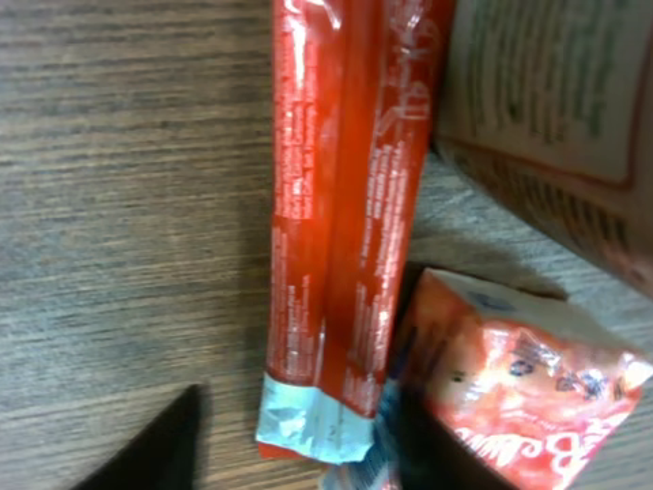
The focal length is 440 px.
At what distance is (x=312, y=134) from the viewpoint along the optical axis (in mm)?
71

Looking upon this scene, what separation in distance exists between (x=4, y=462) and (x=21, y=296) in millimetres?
49

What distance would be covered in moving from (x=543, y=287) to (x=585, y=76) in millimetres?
87

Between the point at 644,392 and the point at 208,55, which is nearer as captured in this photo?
the point at 208,55

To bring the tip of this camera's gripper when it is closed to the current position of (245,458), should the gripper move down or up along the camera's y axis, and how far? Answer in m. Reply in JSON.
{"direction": "down", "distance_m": 0.025}

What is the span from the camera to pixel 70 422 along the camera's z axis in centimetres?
10.3

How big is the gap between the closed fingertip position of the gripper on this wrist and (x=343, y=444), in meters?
0.013

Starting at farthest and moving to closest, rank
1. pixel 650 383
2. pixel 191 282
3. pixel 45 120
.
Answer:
pixel 650 383 > pixel 191 282 > pixel 45 120

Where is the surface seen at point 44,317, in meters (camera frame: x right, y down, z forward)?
(-0.060, 0.016, 0.090)

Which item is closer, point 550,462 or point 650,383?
point 550,462

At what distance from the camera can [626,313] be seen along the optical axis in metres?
0.135

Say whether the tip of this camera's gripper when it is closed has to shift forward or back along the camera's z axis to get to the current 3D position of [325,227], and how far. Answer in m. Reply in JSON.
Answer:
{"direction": "back", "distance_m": 0.017}

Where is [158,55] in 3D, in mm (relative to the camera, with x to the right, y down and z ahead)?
(-30, -33, 75)

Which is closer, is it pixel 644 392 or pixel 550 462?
pixel 550 462

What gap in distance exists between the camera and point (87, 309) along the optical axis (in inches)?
3.61

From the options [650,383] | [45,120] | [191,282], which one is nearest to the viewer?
[45,120]

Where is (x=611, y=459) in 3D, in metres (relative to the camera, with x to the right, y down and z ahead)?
(0.104, 0.079, 0.168)

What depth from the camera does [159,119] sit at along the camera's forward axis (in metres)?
0.080

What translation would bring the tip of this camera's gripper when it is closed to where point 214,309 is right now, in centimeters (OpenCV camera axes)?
(-1.9, -2.0, 0.5)

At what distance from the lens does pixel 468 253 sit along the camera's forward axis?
4.36 inches

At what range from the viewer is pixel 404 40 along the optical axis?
6.6 centimetres

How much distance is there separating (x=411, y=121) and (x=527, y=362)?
0.052m

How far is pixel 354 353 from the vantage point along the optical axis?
8.7cm

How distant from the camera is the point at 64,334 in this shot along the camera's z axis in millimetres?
93

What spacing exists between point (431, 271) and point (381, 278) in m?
0.027

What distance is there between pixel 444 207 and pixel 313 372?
0.155ft

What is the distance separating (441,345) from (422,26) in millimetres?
58
